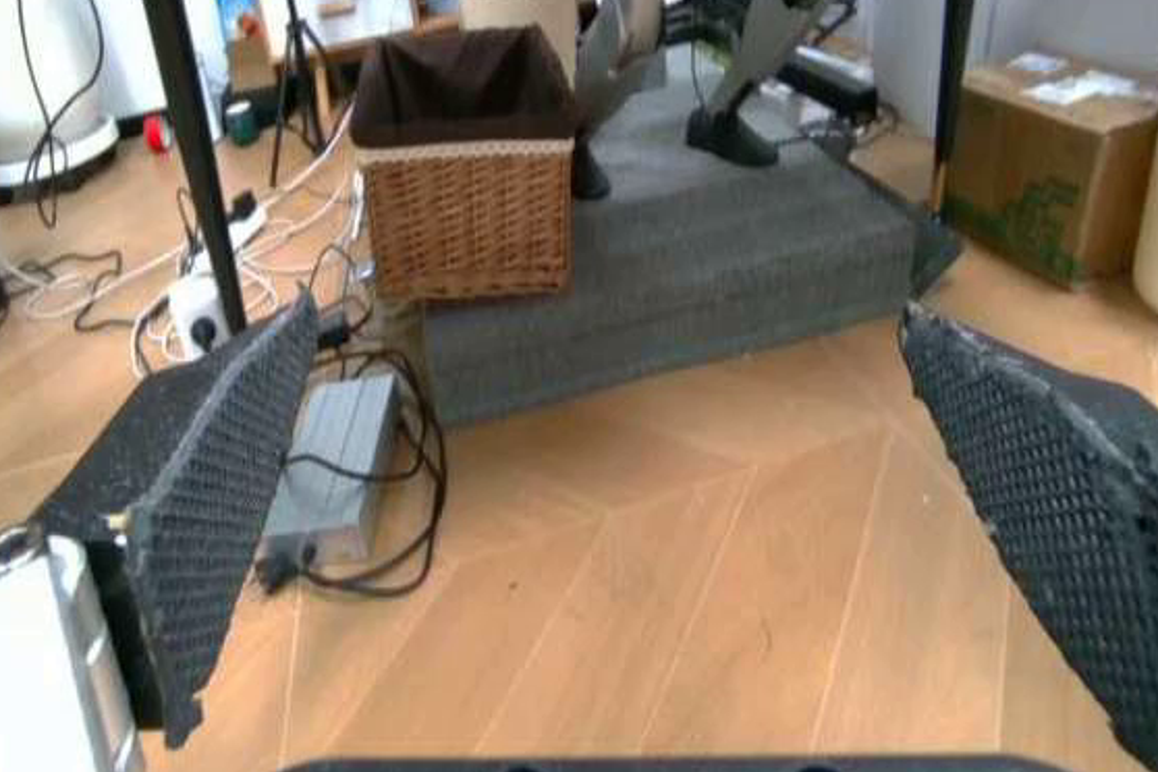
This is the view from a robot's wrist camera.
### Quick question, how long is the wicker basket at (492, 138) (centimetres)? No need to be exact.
46 centimetres.

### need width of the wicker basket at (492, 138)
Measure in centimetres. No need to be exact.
29 centimetres.

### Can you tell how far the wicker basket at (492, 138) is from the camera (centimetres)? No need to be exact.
93 centimetres.

